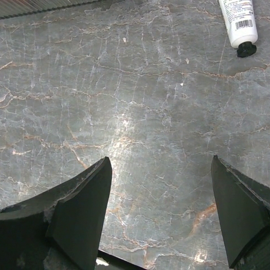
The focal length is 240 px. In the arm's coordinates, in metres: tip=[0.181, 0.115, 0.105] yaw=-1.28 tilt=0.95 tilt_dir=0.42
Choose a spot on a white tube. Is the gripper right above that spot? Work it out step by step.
White tube: pixel (238, 17)
Going straight down, the gripper lands at: (179, 157)
Offset right in the image ≈ 0.057 m
Offset up in the image ≈ 0.129 m
Image right, in the arm's axes = (cos(yaw), sin(yaw)) = (cos(-1.28), sin(-1.28)) = (0.287, -0.958)
Image up, in the arm's axes = (-sin(yaw), cos(yaw)) = (0.958, 0.287)
Move = offset right × image right + offset up × image up = 0.057 × (0.287, -0.958) + 0.129 × (0.958, 0.287) = (0.140, -0.018) m
Target = tip + move = (0.181, 0.115) + (0.140, -0.018) = (0.321, 0.097) m
Distance to move = √(0.140² + (-0.018)²) = 0.141 m
Lined up (within 0.02 m)? 0.141 ≥ 0.02, so no
